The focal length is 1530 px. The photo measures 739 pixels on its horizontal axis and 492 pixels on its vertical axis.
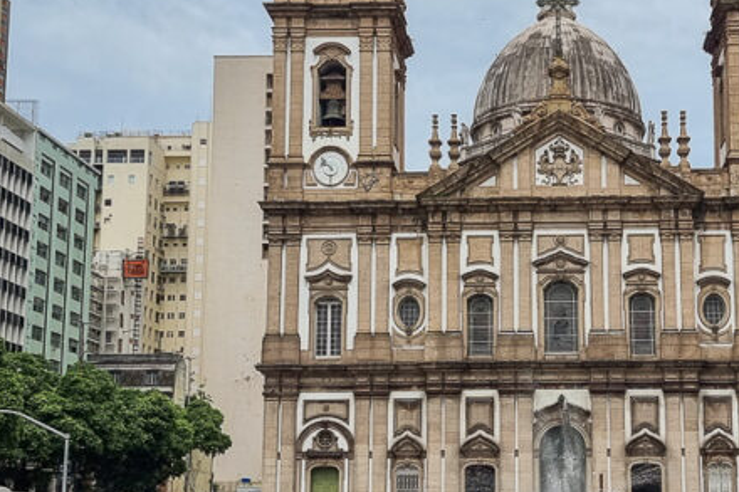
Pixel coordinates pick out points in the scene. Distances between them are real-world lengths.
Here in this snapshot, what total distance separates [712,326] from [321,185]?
17074 millimetres

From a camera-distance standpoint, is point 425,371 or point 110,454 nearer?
point 425,371

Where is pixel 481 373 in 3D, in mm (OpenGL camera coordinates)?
(4416, -5039, -60667)

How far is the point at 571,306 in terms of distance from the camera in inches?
2423

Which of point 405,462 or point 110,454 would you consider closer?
point 405,462

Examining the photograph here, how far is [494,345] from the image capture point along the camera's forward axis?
6120 centimetres

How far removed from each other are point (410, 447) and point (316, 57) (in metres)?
16.9

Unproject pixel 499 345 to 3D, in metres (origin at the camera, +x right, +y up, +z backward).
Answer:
(5.18, -3.94, -61.02)

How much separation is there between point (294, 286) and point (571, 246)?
11.4 metres

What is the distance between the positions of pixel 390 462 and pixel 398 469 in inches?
17.0

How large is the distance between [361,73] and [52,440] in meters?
19.8

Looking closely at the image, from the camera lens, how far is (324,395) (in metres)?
62.0

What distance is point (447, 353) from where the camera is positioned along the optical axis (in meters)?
60.8

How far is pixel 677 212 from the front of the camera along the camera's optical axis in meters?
60.9

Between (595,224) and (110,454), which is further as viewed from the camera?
(110,454)

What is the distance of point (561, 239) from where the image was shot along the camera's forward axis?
203 feet

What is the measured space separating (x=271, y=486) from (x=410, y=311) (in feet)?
28.9

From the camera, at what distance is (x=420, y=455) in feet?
200

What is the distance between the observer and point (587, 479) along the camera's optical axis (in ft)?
196

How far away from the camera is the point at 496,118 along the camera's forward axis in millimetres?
79103

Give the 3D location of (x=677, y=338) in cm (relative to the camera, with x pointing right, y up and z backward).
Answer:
(1215, -367, -5987)
